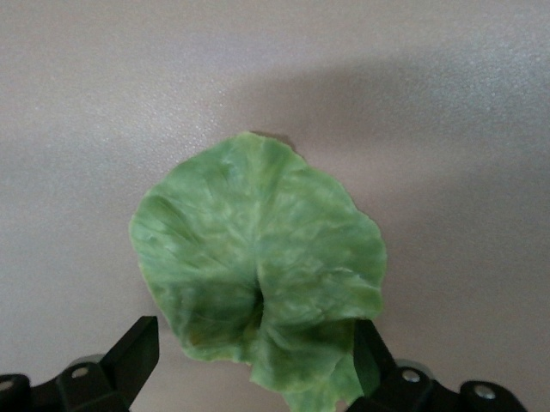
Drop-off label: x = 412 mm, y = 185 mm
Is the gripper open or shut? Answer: Open
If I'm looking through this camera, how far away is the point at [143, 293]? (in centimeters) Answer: 16.1cm
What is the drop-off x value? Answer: The drop-off x value is 412 mm.
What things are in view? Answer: A green lettuce-like leaf, a plain pale surface and two black gripper fingers are in view.
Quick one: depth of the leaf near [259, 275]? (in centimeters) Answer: 14.4cm
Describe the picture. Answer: A crinkled green leaf, possibly a toy lettuce leaf, lies on a plain greyish-beige surface near the black fingers of a gripper.
